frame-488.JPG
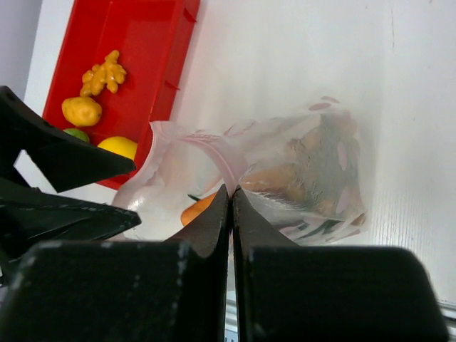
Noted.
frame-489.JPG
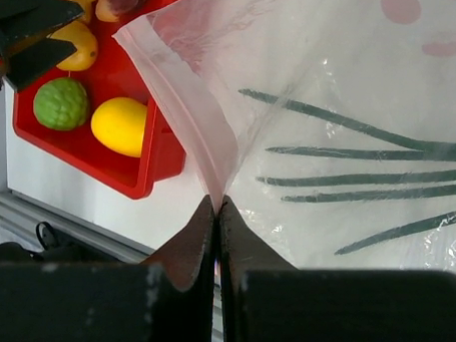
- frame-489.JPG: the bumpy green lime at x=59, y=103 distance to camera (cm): 52.6
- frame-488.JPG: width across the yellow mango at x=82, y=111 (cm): 8.3
